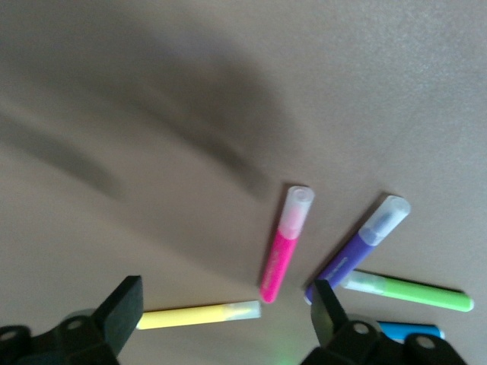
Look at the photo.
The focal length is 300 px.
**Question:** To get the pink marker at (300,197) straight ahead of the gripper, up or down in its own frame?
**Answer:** up

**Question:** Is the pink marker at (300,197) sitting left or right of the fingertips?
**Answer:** right

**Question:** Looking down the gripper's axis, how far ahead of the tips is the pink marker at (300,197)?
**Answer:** 0.6 in

